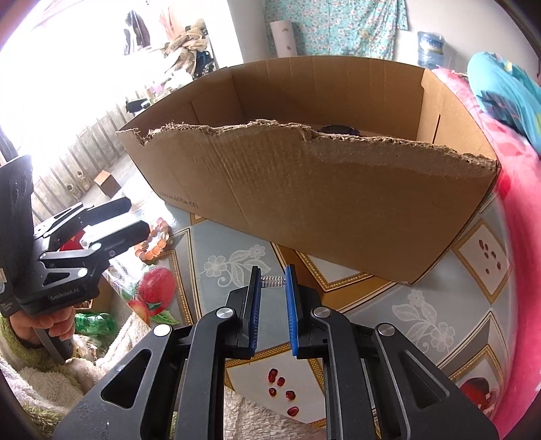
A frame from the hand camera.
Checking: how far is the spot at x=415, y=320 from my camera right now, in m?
0.111 m.
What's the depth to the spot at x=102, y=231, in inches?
9.4 in.
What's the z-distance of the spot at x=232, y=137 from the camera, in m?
0.095 m.
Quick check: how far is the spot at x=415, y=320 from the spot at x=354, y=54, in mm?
2151 mm.
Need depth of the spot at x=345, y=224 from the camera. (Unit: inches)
4.3 in.
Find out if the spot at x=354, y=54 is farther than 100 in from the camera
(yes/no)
No.
